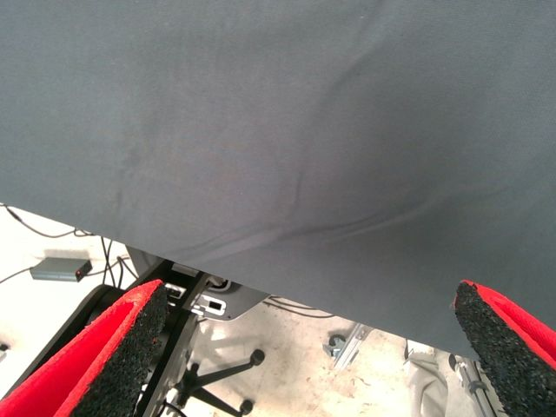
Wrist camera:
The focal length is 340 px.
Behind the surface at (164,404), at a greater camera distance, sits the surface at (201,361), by 123 cm.
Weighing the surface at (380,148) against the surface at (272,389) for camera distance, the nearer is the surface at (380,148).
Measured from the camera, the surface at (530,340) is 7 cm away.
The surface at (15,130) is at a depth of 22 cm.
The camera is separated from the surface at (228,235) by 24 cm.
